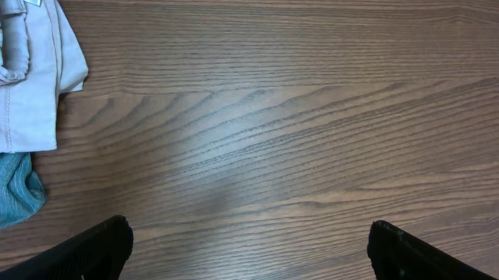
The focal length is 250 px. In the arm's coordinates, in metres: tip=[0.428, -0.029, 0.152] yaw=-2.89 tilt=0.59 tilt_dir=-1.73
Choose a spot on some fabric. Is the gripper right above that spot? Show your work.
Fabric: at (58, 70)
Where the gripper would land: (207, 186)
Gap right in the picture ~ -0.121 m
Gap up in the picture ~ 0.095 m
Picture right, in the arm's axes = (cos(yaw), sin(yaw)) = (cos(-2.89), sin(-2.89)) = (-0.969, -0.249)
Picture up, in the arm's axes = (-sin(yaw), cos(yaw)) = (0.249, -0.969)
Move = gap right * picture right + gap up * picture up = -0.121 * (-0.969, -0.249) + 0.095 * (0.249, -0.969) = (0.141, -0.062) m
Target = tip + move = (0.428, -0.029) + (0.141, -0.062) = (0.569, -0.091) m
Distance to move = sqrt(0.141**2 + (-0.062)**2) = 0.154 m
Lined up (within 0.02 m)? 0.154 >= 0.02, so no
